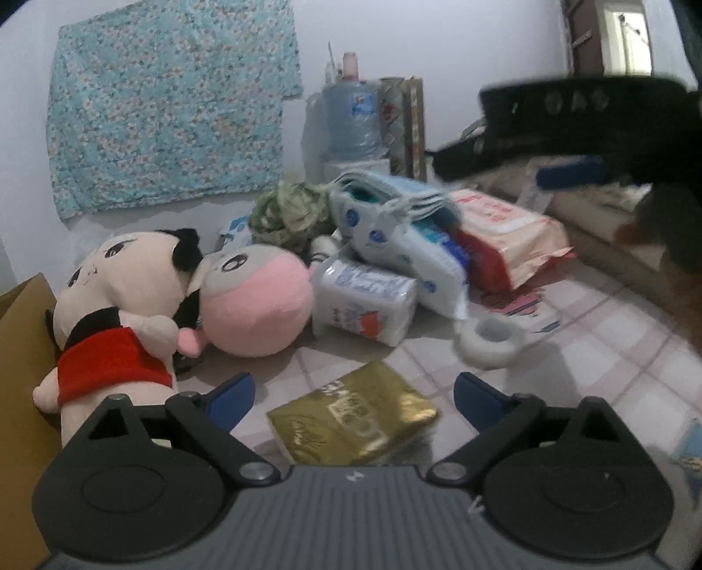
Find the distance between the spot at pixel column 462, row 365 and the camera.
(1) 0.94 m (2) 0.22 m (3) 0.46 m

(2)

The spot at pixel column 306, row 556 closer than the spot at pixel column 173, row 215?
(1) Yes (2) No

(1)

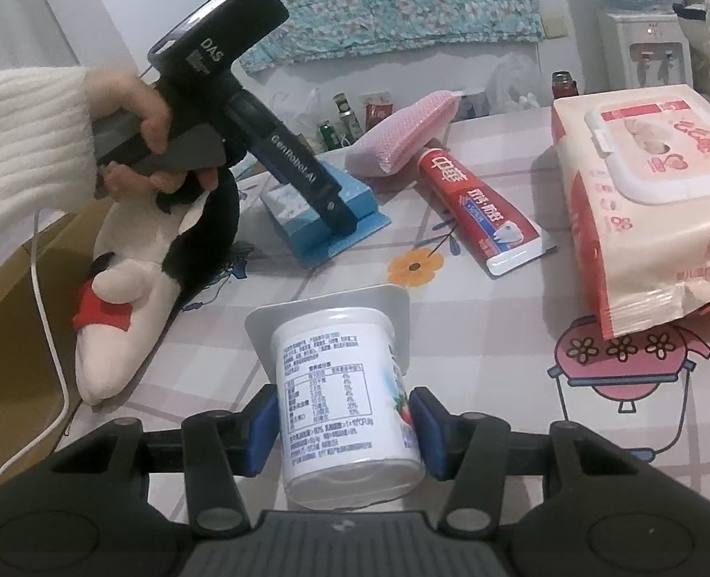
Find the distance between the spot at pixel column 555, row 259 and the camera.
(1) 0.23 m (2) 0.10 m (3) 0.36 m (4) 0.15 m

(1)

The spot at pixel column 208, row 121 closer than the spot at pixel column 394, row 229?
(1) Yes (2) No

(1)

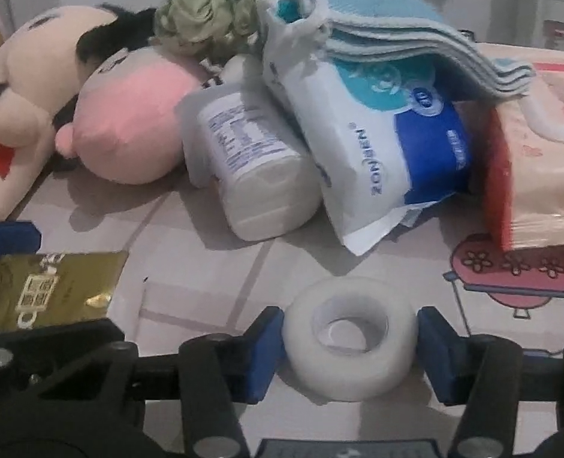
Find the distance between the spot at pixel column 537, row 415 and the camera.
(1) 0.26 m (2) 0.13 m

(2)

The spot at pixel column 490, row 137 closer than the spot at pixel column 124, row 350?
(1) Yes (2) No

(2)

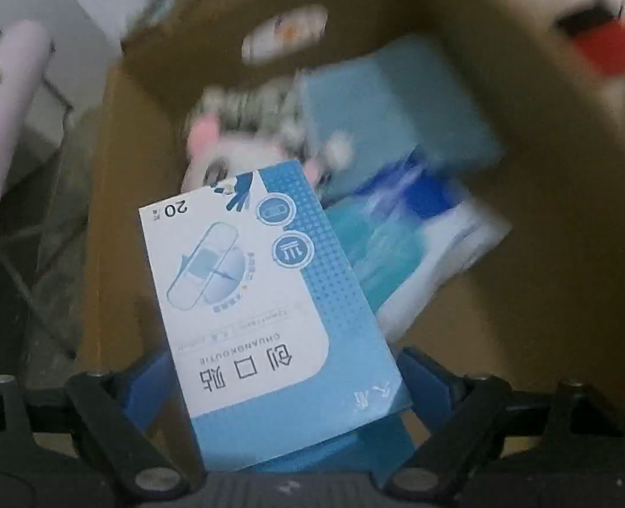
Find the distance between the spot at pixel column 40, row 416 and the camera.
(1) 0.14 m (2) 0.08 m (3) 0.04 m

(2)

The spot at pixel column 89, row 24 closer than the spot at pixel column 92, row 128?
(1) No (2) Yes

(2)

